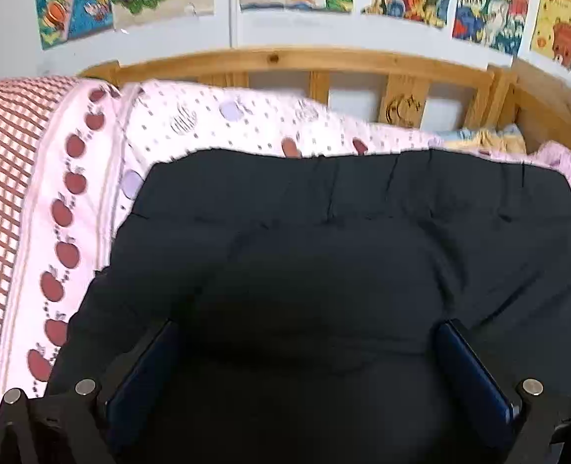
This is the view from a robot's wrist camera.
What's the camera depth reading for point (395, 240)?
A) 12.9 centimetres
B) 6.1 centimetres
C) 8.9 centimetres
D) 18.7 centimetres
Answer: A
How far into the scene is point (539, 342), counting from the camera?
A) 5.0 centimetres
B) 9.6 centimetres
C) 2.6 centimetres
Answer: B
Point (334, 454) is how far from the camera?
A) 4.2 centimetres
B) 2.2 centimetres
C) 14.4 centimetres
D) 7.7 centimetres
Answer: D
